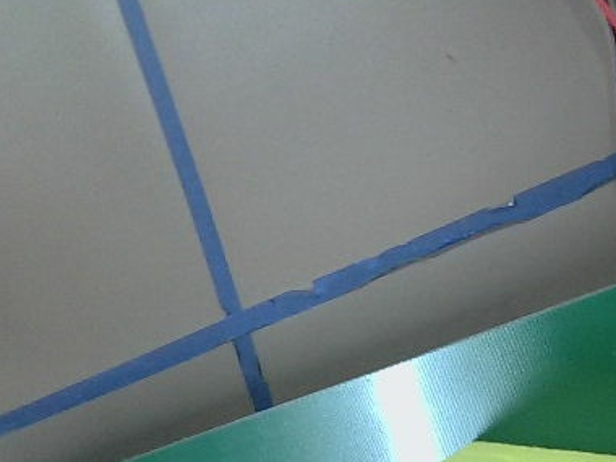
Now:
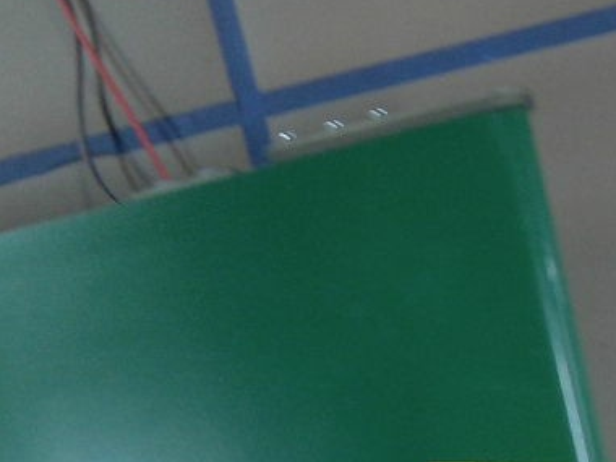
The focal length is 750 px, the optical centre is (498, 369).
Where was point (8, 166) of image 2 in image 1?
[538, 197]
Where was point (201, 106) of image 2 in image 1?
out of view
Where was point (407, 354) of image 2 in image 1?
out of view
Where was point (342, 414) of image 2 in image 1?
out of view
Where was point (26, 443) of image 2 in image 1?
out of view
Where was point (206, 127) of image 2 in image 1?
out of view
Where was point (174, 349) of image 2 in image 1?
out of view
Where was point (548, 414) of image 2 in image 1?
out of view
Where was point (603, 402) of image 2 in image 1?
out of view
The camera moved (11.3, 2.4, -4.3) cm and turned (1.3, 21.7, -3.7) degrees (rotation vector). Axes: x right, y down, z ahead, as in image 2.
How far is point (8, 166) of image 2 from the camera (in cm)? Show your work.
In image 1: (538, 197)
Lens distortion: small
With the camera's turn undone = (538, 197) rotated by (-1.3, -21.7, 3.7) degrees = (257, 200)
Disparity in x = 257 - 8 = 249 px
Pixels from centre = 257 - 498 = -241 px
Depth = (focal length · move right - pixels from centre · move ahead) / disparity = (750 · 11.3 - (-241) · (-4.3)) / 249 = (8475 - 1036.3) / 249 = 7438.7 / 249 = 29.9 cm
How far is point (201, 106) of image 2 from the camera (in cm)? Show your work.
In image 1: out of view, so can't triangulate
Depth ≈ 29.5 cm
